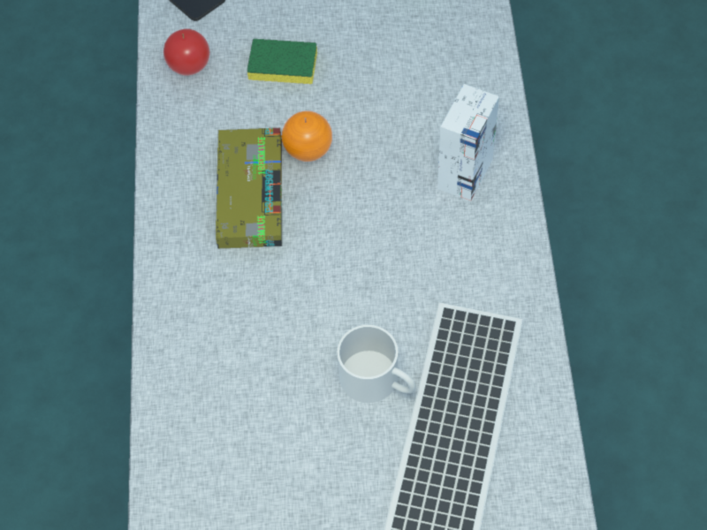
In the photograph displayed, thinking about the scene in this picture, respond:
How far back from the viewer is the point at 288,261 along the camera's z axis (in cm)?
212.2

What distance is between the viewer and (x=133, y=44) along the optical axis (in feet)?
11.196

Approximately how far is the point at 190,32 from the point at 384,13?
34.9 centimetres

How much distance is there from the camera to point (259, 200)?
2.141 metres

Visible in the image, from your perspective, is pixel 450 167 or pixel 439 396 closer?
pixel 439 396

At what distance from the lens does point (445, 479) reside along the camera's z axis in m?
1.912

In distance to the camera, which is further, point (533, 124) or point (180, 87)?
point (533, 124)

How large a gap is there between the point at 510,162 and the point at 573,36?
128.3cm

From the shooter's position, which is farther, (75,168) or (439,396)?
(75,168)

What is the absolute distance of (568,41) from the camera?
3379 mm

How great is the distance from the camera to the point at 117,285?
3053 mm

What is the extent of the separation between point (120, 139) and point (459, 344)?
1495 millimetres

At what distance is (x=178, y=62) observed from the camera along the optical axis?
226.7 centimetres

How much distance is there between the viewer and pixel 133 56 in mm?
3393

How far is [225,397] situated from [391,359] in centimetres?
25.3

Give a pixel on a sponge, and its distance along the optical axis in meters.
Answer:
(282, 61), 2.295 meters

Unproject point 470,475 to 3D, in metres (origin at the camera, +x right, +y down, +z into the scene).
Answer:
(0.166, 0.299, 1.917)

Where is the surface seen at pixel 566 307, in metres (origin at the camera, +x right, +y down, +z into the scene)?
(0.471, 0.095, 2.993)
